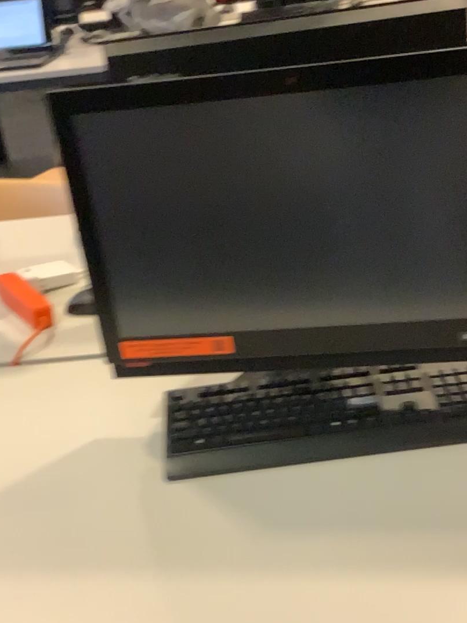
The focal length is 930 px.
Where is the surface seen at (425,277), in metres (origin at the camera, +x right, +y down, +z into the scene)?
(0.24, -0.04, 1.15)

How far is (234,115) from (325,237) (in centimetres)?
19

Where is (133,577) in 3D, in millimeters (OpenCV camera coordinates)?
(-112, 297, 1041)

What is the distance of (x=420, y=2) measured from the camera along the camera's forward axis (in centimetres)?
144

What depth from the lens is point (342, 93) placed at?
1.07 meters

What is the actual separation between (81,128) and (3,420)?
49 cm

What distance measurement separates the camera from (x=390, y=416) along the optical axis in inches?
47.9

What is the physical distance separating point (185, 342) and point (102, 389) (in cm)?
23

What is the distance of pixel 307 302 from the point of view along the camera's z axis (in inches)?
47.0

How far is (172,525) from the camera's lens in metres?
1.11

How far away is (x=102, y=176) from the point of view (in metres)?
1.15

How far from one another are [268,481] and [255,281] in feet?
0.83

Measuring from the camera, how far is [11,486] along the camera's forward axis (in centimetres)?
122

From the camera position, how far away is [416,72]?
1.04 metres

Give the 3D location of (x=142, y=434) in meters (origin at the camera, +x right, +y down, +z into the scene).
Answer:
(-0.13, 0.17, 1.28)

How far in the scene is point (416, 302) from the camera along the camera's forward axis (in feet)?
3.83
